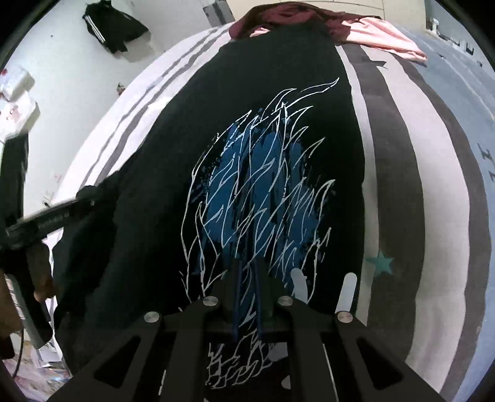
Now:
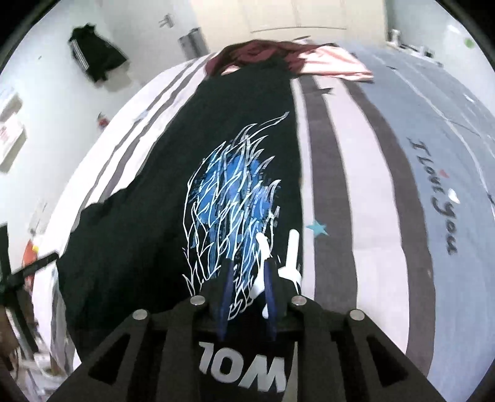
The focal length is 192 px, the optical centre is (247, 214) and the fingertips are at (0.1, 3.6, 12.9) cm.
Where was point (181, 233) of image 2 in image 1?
[178, 249]
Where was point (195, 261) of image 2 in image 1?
[197, 296]
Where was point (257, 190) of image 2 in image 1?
[298, 192]
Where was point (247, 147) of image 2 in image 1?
[284, 121]
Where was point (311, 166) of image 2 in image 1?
[374, 160]
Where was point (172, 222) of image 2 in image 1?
[168, 229]
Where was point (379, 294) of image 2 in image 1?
[428, 354]
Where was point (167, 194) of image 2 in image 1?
[165, 186]
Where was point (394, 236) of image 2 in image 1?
[462, 280]
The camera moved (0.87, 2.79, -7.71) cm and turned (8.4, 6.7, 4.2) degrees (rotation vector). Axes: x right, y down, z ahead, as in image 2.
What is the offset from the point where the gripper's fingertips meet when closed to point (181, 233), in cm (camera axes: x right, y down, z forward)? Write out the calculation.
In image 1: (178, 249)
Lens distortion: small
With the camera's turn undone = (178, 249) rotated by (-8.4, -6.7, -4.2) degrees = (152, 288)
Parallax in y = 288 − 233 = 55 px
Pixels from centre = 288 − 214 = 74 px
Depth = (focal length × move down − pixels from centre × move ahead) / parallax = (192 × 2.79 − 74 × (-7.71)) / 55 = (535.68 − (-570.54)) / 55 = 1106.22 / 55 = 20.1 cm
Right of the camera ≈ -7.2 cm
Down from the camera ≈ 2.0 cm
From the fingertips = (right, down, depth) − fingertips = (-7.2, 2.0, 20.1) − (0.1, 3.6, 12.9) = (-7.3, -1.6, 7.2) cm
Between the fingers? no
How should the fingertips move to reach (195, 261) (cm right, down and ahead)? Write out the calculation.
In image 1: (197, 296)
Lens distortion: small
With the camera's turn undone = (197, 296) rotated by (-8.4, -6.7, -4.2) degrees = (175, 341)
Parallax in y = 341 − 261 = 80 px
Pixels from centre = 341 − 214 = 127 px
Depth = (focal length × move down − pixels from centre × move ahead) / parallax = (192 × 2.79 − 127 × (-7.71)) / 80 = (535.68 − (-979.17)) / 80 = 1514.85 / 80 = 18.9 cm
Right of the camera ≈ -5.4 cm
Down from the camera ≈ 4.9 cm
From the fingertips = (right, down, depth) − fingertips = (-5.4, 4.9, 18.9) − (0.1, 3.6, 12.9) = (-5.5, 1.3, 6.0) cm
Between the fingers? no
